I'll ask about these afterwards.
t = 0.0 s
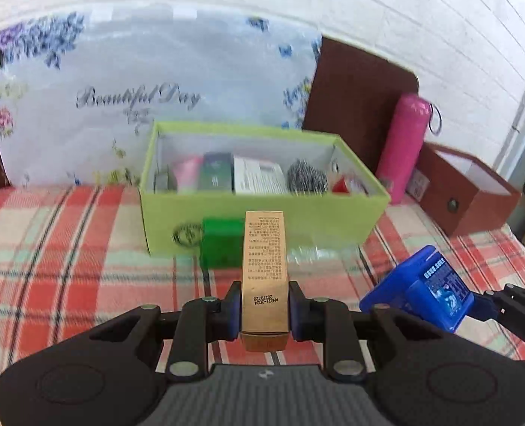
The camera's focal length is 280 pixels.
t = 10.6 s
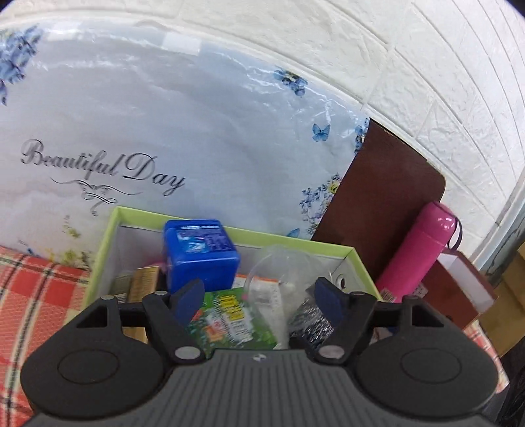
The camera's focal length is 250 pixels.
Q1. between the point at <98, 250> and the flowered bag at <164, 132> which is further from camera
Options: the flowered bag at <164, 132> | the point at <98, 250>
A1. the point at <98, 250>

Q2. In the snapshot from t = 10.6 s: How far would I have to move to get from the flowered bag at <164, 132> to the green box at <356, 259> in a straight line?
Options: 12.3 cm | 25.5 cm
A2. 25.5 cm

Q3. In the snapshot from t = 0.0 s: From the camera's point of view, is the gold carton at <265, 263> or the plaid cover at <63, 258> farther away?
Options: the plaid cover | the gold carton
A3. the plaid cover

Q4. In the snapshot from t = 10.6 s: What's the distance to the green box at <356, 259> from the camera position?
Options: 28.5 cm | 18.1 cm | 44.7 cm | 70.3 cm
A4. 28.5 cm

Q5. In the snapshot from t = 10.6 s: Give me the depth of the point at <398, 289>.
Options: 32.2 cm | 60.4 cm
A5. 32.2 cm

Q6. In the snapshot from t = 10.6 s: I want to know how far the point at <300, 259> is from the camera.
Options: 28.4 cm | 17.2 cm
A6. 28.4 cm

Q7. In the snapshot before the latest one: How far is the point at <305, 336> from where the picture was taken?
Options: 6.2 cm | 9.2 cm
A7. 9.2 cm

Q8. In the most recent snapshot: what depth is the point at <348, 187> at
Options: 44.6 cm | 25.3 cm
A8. 25.3 cm

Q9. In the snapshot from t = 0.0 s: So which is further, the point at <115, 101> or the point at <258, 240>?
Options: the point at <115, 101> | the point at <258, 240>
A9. the point at <115, 101>

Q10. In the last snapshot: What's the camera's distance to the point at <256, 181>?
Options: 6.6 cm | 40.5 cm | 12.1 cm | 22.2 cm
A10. 22.2 cm

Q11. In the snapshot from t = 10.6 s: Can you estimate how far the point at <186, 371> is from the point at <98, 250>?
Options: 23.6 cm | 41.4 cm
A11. 23.6 cm

